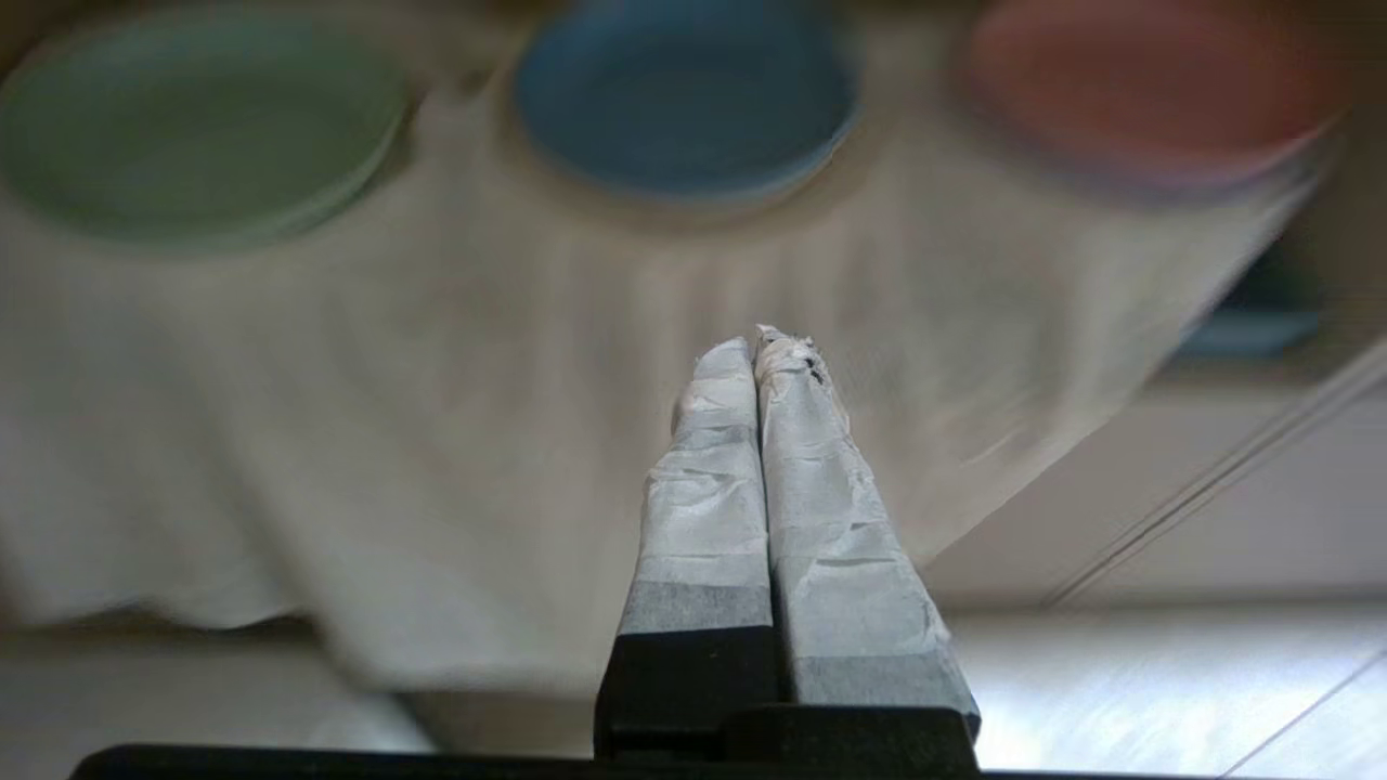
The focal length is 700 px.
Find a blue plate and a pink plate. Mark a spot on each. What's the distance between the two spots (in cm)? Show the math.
Blue plate: pixel (688, 99), depth ≈ 41.4 cm
Pink plate: pixel (1149, 99), depth ≈ 43.0 cm
Gap across the image ≈ 28.7 cm
Depth gap = 43.0 - 41.4 = 1.6 cm
Straight-line distance = √(gap across the image² + depth gap²) = √(28.7² + 1.6²) = 28.7 cm
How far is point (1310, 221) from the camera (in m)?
0.458
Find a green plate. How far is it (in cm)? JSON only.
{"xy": [201, 124], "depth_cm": 39.8}
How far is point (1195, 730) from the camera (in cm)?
73.2
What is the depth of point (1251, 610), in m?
0.693
